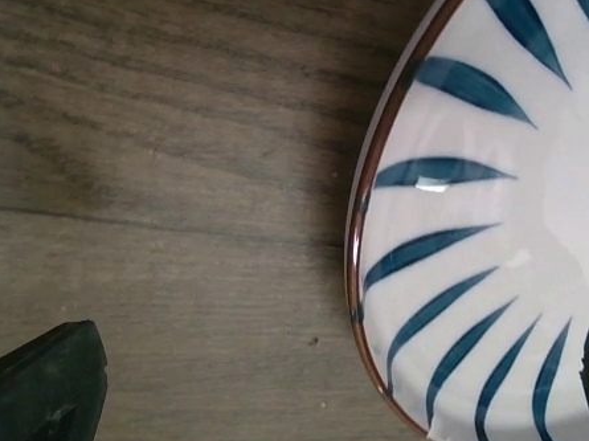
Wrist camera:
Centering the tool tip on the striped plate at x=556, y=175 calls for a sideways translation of 62 mm right.
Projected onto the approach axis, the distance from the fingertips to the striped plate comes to 63 mm.
